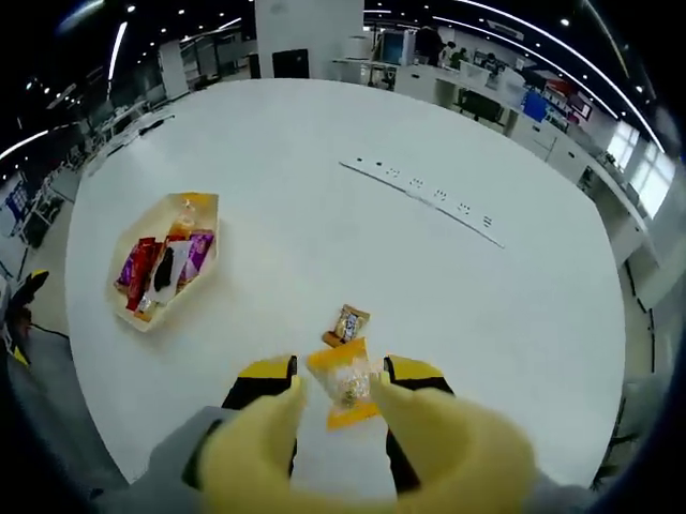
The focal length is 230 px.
What distance separates the smaller brown-wrapped snack seen at (x=346, y=323) from the orange-wrapped snack seen at (x=343, y=386)? Report lengths in m. No need to be exact. Just the number.
Answer: 0.06
Quick one: depth of the spot at pixel (x=430, y=361)? Report lengths in m. No need to be exact. Just the number.
Answer: 0.18
How far is the orange-wrapped snack seen at (x=343, y=386) from me, looking through this camera? Report lengths in m. No need to be exact. Just the number.
Answer: 0.15
Give me the depth of the spot at pixel (x=475, y=368). Report lengths in m. No need to be exact. Just the number.
Answer: 0.17
Tell me the distance from the viewpoint to the smaller brown-wrapped snack seen at (x=346, y=323). Report lengths in m. No need to be exact. Just the number.
Answer: 0.20
What is the direct line distance between the spot at pixel (x=217, y=360) and the spot at pixel (x=314, y=91)? Report lengths in m. No need to be exact. Just the number.
Answer: 0.86
